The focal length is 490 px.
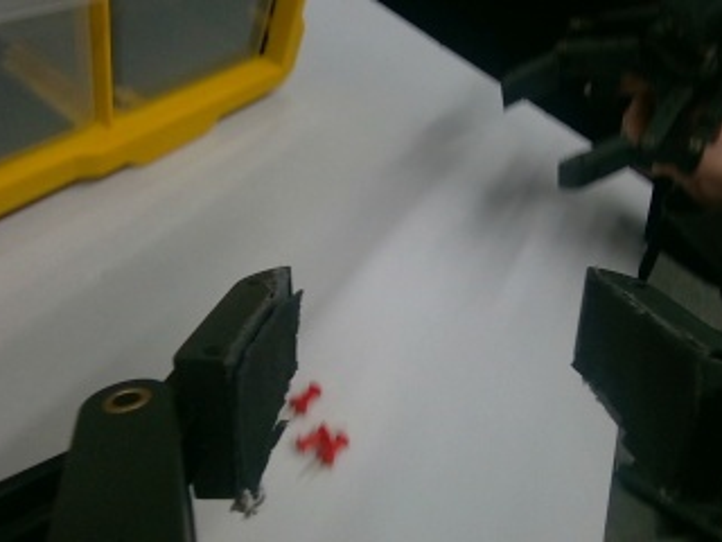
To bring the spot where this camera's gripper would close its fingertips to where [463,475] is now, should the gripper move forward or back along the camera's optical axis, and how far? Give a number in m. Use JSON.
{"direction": "forward", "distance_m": 0.110}

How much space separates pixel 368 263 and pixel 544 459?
0.453 ft

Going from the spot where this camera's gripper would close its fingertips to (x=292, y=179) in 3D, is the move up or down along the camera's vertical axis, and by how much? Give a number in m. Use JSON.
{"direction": "up", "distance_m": 0.062}

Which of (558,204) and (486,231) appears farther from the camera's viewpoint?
(558,204)

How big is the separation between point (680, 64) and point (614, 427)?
0.209 m

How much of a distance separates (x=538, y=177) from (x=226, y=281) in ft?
0.894

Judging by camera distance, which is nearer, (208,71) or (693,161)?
(693,161)

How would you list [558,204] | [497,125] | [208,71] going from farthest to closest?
[497,125] → [558,204] → [208,71]

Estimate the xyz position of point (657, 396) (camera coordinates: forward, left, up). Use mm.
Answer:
(73, -46, -19)

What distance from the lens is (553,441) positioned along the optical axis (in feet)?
0.818

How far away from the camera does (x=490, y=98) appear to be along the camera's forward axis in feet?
1.465

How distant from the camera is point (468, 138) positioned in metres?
0.391

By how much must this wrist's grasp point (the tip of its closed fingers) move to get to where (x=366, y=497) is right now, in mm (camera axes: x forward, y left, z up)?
(90, 15, -86)

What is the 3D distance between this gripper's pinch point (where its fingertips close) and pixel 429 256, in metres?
0.187

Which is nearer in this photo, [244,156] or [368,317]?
[368,317]

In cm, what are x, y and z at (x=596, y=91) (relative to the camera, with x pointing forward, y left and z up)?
(31.5, -15.7, 12.0)

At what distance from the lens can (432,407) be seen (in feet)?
0.778

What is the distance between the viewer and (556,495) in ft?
0.760

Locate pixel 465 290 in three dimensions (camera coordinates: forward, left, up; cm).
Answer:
(29.1, -6.3, -1.2)

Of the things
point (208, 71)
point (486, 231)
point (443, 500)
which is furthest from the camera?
point (486, 231)

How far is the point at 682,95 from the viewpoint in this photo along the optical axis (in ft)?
0.829

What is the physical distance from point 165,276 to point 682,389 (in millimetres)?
212

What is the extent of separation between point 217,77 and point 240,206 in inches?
3.16

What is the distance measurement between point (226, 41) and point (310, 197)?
0.096 m

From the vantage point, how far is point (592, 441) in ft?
0.846

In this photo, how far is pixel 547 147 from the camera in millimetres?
429

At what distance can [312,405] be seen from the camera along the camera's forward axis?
8.59 inches
